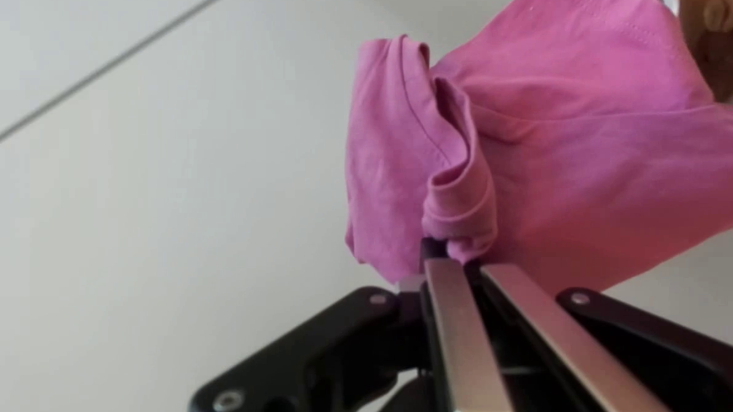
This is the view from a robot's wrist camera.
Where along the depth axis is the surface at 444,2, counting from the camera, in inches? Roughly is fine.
approx. 27 in
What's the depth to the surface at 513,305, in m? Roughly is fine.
approx. 0.12 m
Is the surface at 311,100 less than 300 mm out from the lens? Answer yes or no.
no
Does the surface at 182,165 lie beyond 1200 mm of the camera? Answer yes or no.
no
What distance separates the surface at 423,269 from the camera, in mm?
approx. 151 mm
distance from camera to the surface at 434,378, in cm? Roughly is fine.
approx. 9 cm
